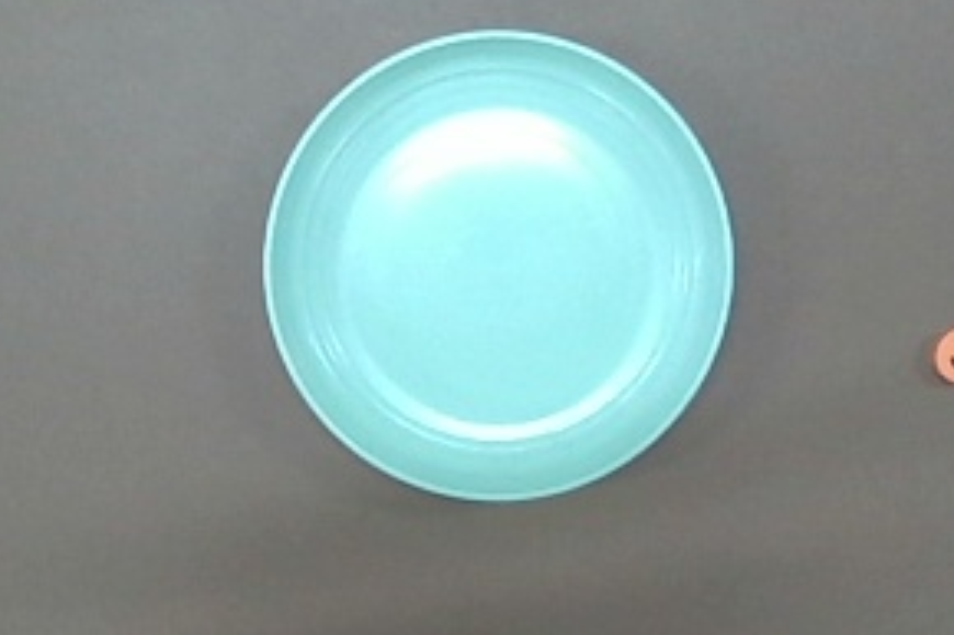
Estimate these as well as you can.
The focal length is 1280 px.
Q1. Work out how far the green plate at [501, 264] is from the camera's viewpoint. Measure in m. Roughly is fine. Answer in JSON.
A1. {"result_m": 0.56}

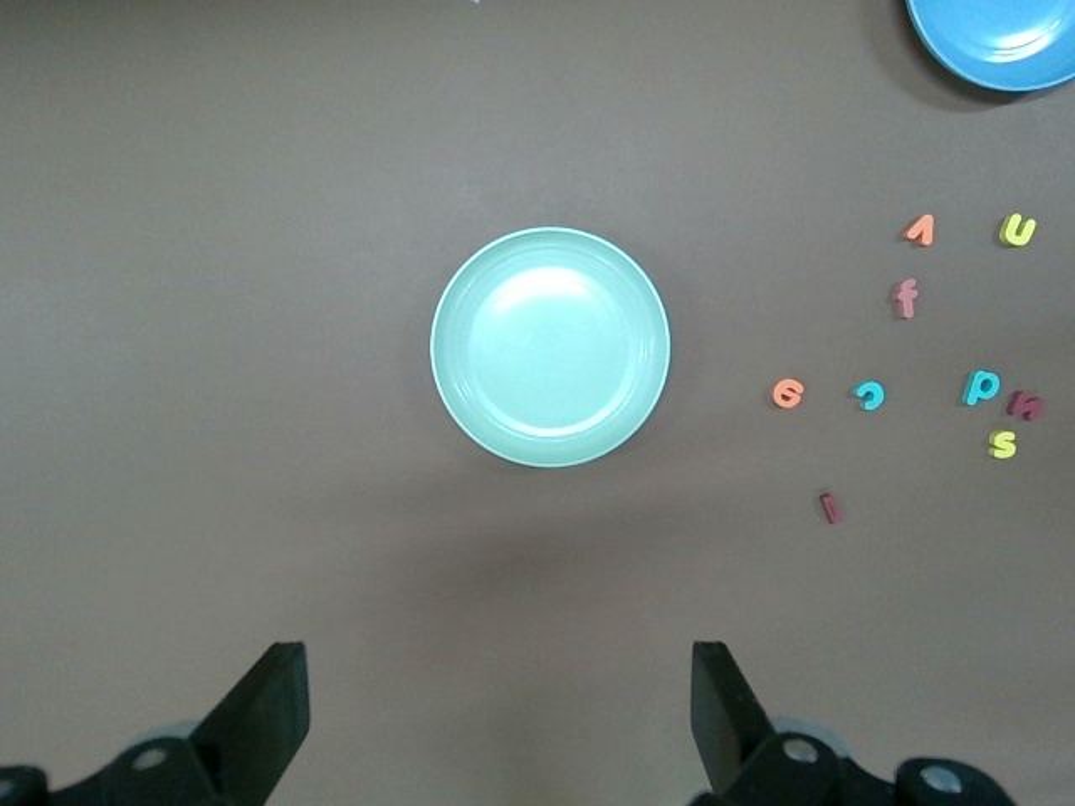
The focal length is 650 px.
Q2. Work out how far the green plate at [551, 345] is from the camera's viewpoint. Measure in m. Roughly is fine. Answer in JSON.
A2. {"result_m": 0.56}

